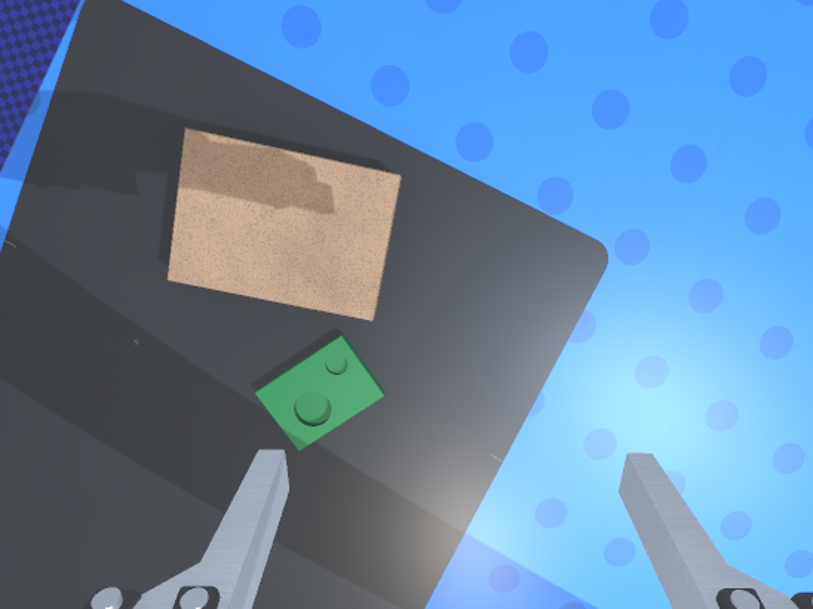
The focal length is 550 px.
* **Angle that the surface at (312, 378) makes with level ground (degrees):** 0
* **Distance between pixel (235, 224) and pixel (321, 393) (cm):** 12
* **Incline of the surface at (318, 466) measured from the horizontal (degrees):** 0
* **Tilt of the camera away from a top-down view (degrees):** 8
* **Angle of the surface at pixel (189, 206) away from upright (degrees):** 90
